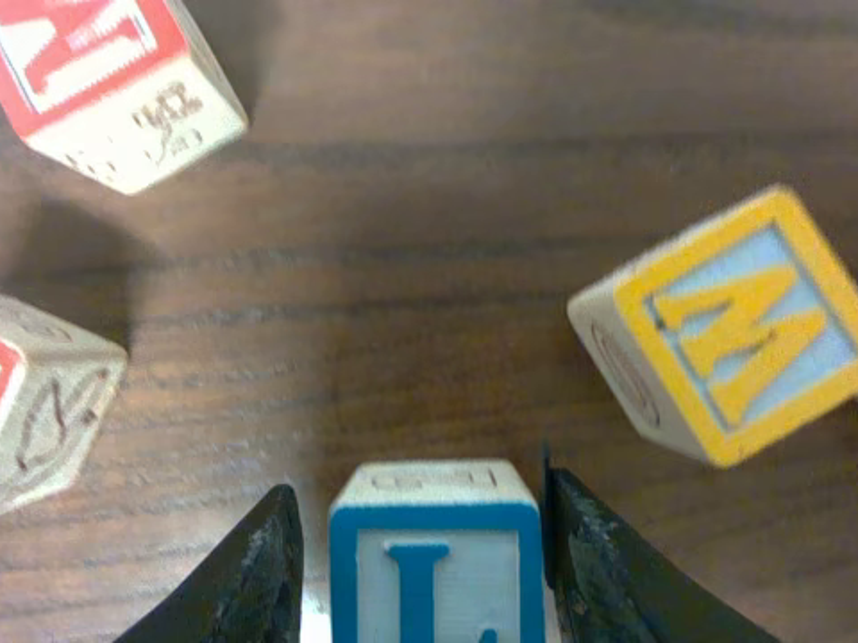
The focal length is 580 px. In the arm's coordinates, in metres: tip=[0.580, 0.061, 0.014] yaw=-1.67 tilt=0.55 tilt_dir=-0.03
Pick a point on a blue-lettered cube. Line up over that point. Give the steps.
Blue-lettered cube: pixel (435, 520)
Where the gripper would land: (405, 531)
Error right in the image ≈ 0.006 m
Error up in the image ≈ 0.005 m
Image right, in the arm's axes = (cos(yaw), sin(yaw)) = (cos(-1.67), sin(-1.67)) = (-0.099, -0.995)
Image up, in the arm's axes = (-sin(yaw), cos(yaw)) = (0.995, -0.099)
Move = error right × image right + error up × image up = 0.006 × (-0.099, -0.995) + 0.005 × (0.995, -0.099) = (0.004, -0.006) m
Goal = tip + move = (0.580, 0.061) + (0.004, -0.006) = (0.584, 0.055) m
Length of the move = √(0.004² + (-0.006)²) = 0.007 m
Lined up already (within 0.02 m)? 0.007 < 0.02, so yes
